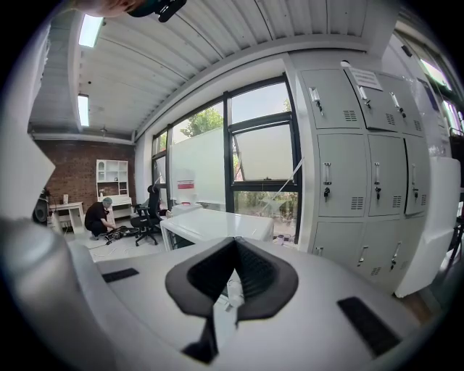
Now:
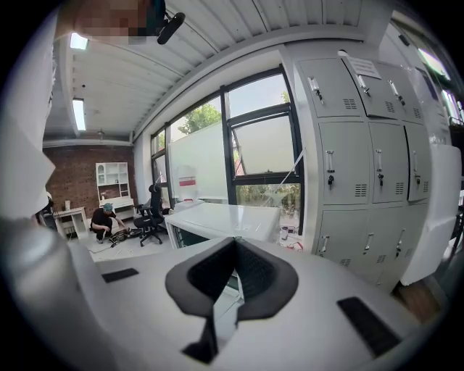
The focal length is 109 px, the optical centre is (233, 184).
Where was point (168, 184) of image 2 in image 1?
[167, 185]
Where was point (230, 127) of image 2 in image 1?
[232, 133]
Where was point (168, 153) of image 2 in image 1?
[169, 155]
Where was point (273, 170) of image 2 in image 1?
[272, 178]
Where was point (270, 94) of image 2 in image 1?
[272, 102]
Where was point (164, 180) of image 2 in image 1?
[164, 181]
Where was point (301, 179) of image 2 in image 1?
[299, 188]
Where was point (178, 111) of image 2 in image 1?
[181, 113]
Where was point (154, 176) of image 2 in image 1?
[153, 176]
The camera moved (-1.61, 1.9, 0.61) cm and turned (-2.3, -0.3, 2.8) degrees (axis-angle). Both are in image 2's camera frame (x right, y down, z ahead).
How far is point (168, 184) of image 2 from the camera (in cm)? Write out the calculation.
Match in image 1: (167, 185)
Lens distortion: too large to triangulate
Depth ≈ 247.5 cm
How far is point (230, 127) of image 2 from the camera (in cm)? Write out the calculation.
Match in image 1: (232, 133)
Lens distortion: small
Corrected for the turn = (232, 133) rotated by (2.3, 0.3, -2.8) degrees = (230, 128)
Parallax in y = 128 - 127 = 1 px, too small to triangulate
Depth ≈ 150.8 cm
